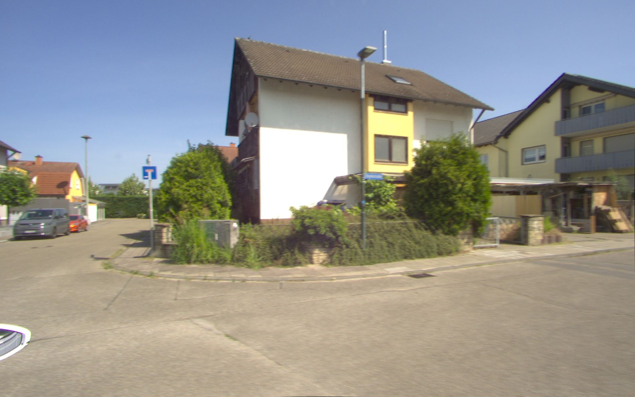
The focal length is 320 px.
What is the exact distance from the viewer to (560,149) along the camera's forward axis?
2547 centimetres

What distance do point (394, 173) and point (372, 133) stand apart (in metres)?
2.17

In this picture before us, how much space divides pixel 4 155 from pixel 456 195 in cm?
3653

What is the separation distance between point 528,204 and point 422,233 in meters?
11.5

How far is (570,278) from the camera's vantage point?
21.6 ft

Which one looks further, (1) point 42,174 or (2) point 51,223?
(1) point 42,174

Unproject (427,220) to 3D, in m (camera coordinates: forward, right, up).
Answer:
(9.61, 3.24, -0.46)

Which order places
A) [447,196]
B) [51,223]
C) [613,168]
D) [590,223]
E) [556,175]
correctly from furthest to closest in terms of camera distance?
1. [556,175]
2. [613,168]
3. [51,223]
4. [590,223]
5. [447,196]

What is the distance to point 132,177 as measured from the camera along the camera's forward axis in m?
74.7

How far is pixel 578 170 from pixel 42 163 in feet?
204

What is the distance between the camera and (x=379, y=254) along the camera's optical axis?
8.35 m

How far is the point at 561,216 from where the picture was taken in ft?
56.3

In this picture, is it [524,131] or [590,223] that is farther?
[524,131]

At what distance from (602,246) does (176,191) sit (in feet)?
51.7

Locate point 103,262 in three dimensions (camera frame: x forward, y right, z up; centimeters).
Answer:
(990, -655, -169)

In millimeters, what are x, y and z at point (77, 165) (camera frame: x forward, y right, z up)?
(47802, -35328, 5495)

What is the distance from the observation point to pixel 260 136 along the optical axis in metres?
14.7

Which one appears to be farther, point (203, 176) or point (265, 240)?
point (203, 176)

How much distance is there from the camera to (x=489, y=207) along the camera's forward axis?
9.72 metres

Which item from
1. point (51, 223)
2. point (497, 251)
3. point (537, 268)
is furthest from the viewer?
point (51, 223)

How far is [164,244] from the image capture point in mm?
9929

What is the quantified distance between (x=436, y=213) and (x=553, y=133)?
76.9 feet

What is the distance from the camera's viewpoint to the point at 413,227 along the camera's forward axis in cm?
922
